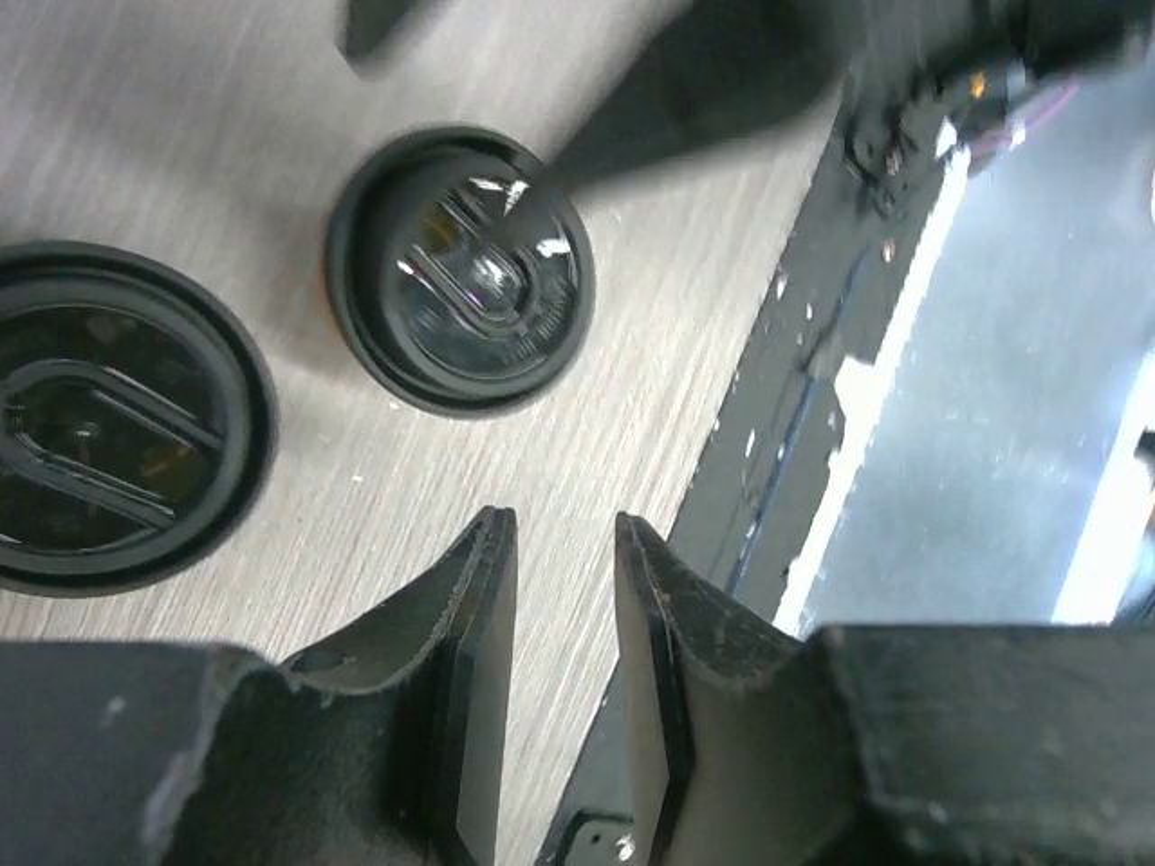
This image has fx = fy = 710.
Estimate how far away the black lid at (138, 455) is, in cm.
18.3
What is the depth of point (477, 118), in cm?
30.9
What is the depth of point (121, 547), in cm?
17.3
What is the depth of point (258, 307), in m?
0.277
